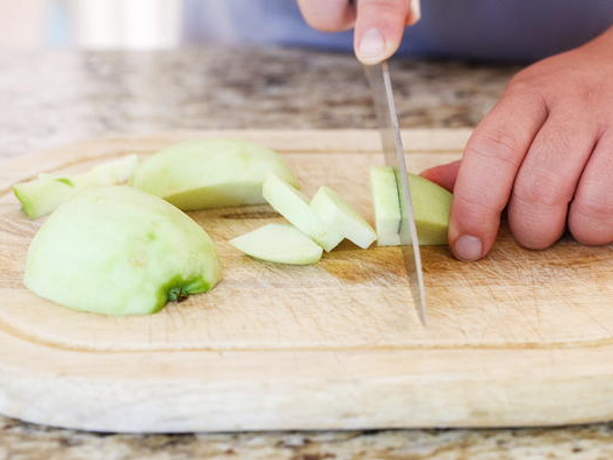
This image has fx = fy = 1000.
[INFO] camera range to the apple chunk located at x=119, y=253 (cm): 34.0
[INFO] longest side of the apple chunk located at x=119, y=253 (cm): 6.5
